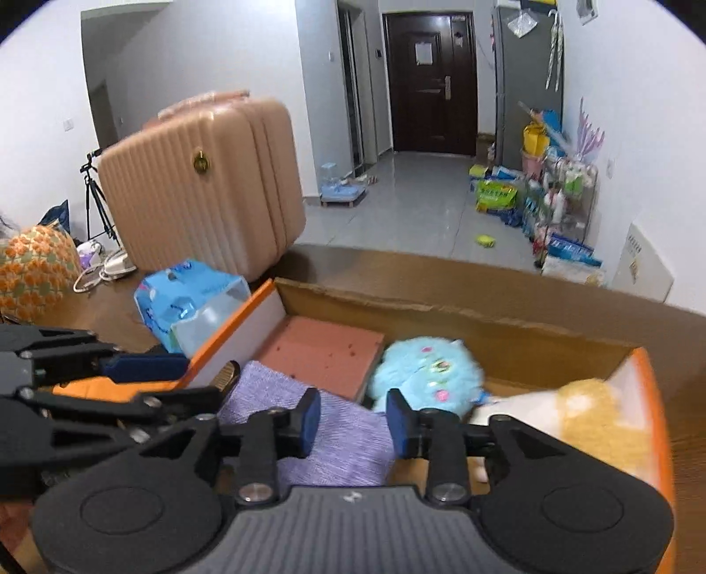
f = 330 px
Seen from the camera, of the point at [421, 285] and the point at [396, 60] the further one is the point at [396, 60].
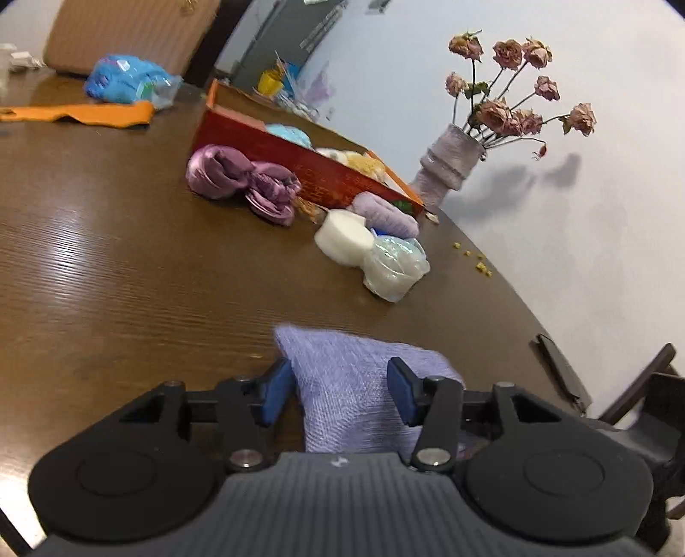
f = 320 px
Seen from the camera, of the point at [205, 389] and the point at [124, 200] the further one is the point at [124, 200].
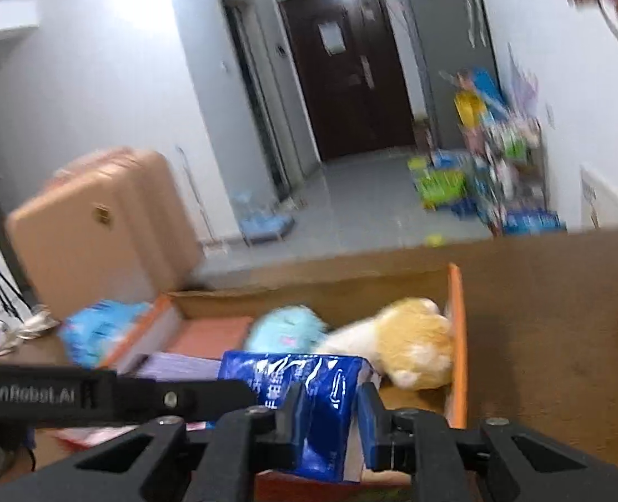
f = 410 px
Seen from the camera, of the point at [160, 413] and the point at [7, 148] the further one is the point at [7, 148].
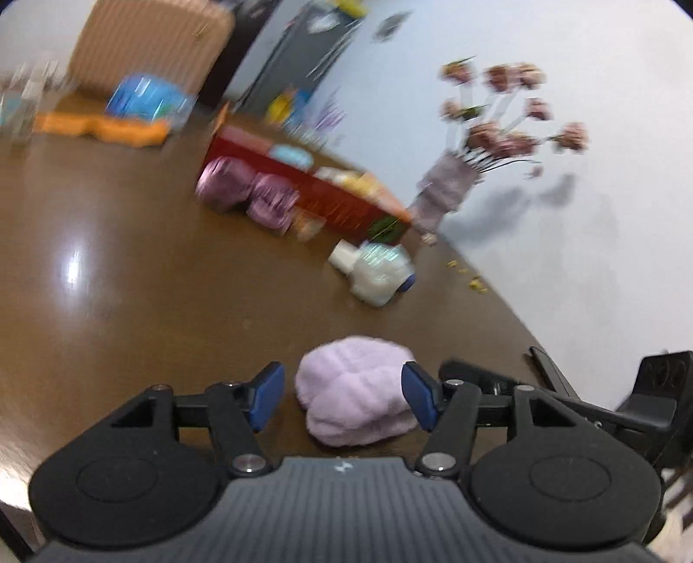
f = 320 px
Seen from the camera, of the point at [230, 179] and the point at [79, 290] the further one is the point at [230, 179].
